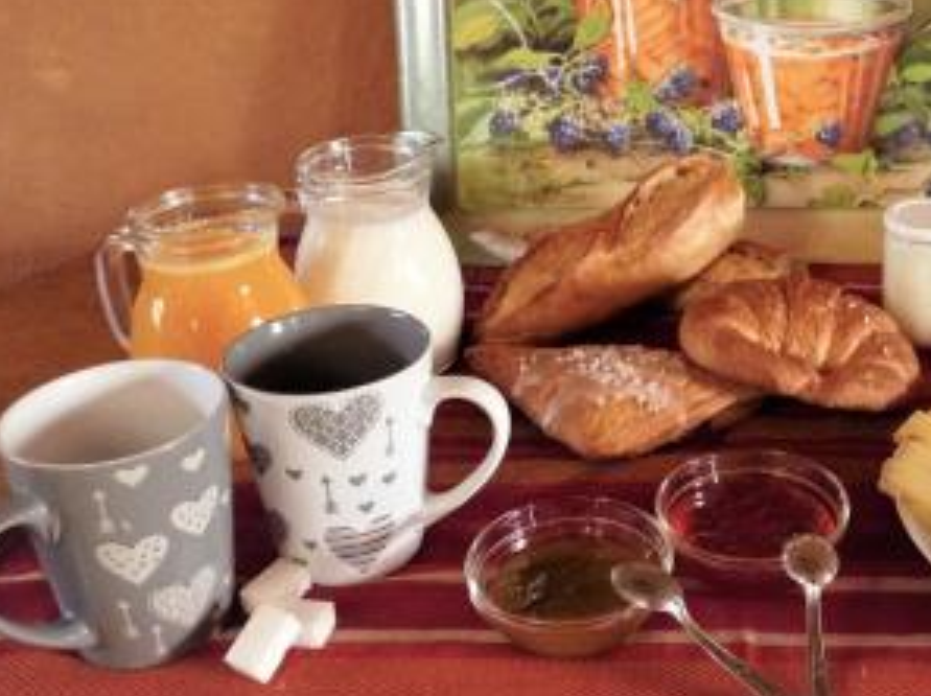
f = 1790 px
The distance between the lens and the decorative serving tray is 1113 mm.
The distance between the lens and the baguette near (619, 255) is 995 mm.
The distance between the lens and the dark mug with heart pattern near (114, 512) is 735 mm.
